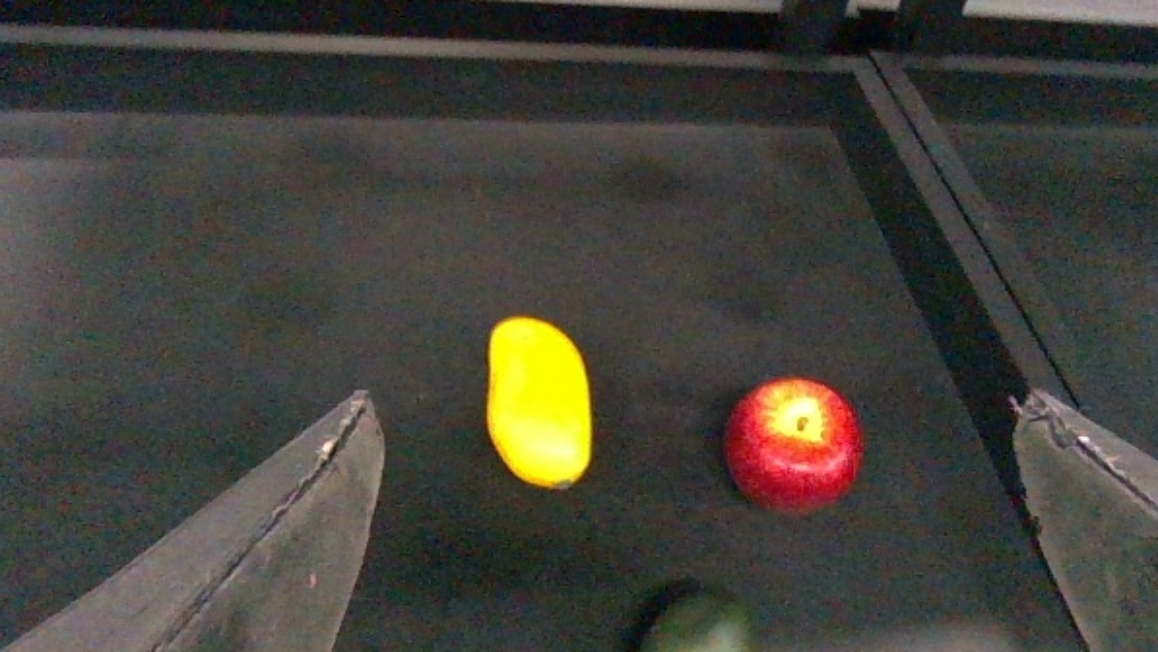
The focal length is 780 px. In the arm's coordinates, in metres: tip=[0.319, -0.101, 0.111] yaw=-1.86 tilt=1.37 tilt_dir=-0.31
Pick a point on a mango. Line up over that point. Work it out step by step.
Mango: at (540, 400)
Where the gripper would land: below the picture
Gap right in the picture ≈ -0.028 m
Gap up in the picture ≈ 0.218 m
Picture right, in the arm's axes = (cos(yaw), sin(yaw)) = (cos(-1.86), sin(-1.86)) = (-0.285, -0.958)
Picture up, in the arm's axes = (-sin(yaw), cos(yaw)) = (0.958, -0.285)
Move = gap right × picture right + gap up × picture up = -0.028 × (-0.285, -0.958) + 0.218 × (0.958, -0.285) = (0.217, -0.035) m
Target = tip + move = (0.319, -0.101) + (0.217, -0.035) = (0.536, -0.136) m
Distance to move = √(0.217² + (-0.035)²) = 0.220 m
Lined up before the move (within 0.02 m)? 0.220 ≥ 0.02, so no
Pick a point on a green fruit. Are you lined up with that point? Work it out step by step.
Green fruit: at (693, 647)
Where the gripper would land: below the picture
Gap right in the picture ≈ 0.058 m
Gap up in the picture ≈ 0.090 m
Picture right, in the arm's axes = (cos(yaw), sin(yaw)) = (cos(-1.86), sin(-1.86)) = (-0.285, -0.958)
Picture up, in the arm's axes = (-sin(yaw), cos(yaw)) = (0.958, -0.285)
Move = gap right × picture right + gap up × picture up = 0.058 × (-0.285, -0.958) + 0.090 × (0.958, -0.285) = (0.070, -0.081) m
Target = tip + move = (0.319, -0.101) + (0.070, -0.081) = (0.389, -0.182) m
Distance to move = √(0.070² + (-0.081)²) = 0.107 m
Lined up (within 0.02 m)? 0.107 ≥ 0.02, so no
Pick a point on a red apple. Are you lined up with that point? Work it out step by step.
Red apple: at (794, 443)
Where the gripper would land: below the picture
Gap right in the picture ≈ 0.119 m
Gap up in the picture ≈ 0.195 m
Picture right, in the arm's axes = (cos(yaw), sin(yaw)) = (cos(-1.86), sin(-1.86)) = (-0.285, -0.958)
Picture up, in the arm's axes = (-sin(yaw), cos(yaw)) = (0.958, -0.285)
Move = gap right × picture right + gap up × picture up = 0.119 × (-0.285, -0.958) + 0.195 × (0.958, -0.285) = (0.153, -0.170) m
Target = tip + move = (0.319, -0.101) + (0.153, -0.170) = (0.472, -0.271) m
Distance to move = √(0.153² + (-0.170)²) = 0.229 m
Lined up (within 0.02 m)? 0.229 ≥ 0.02, so no
